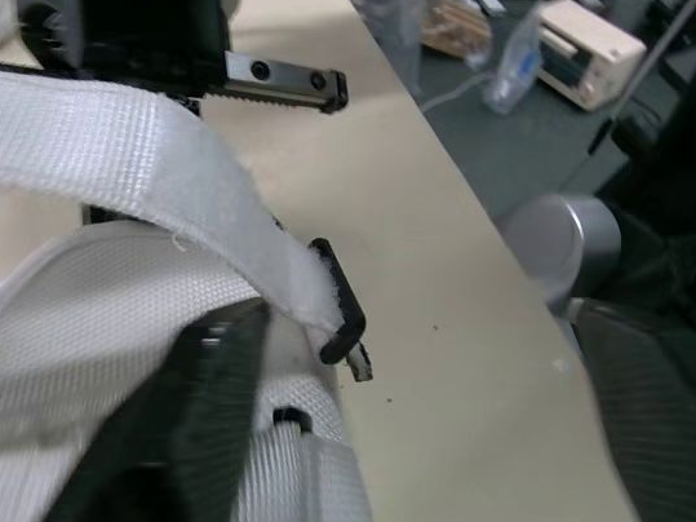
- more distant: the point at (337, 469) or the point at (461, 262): the point at (461, 262)
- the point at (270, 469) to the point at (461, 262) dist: 124 mm
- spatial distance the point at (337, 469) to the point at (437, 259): 110 mm
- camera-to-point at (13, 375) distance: 108 mm
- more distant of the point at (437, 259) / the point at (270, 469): the point at (437, 259)
